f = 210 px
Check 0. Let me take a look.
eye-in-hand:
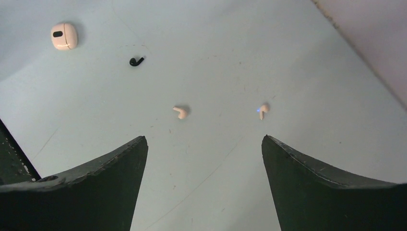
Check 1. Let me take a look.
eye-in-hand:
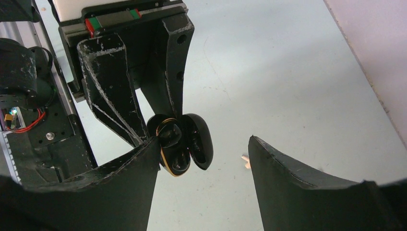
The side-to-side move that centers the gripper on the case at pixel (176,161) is 0.9 inches left.
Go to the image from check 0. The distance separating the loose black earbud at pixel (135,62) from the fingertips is 13.5 inches.
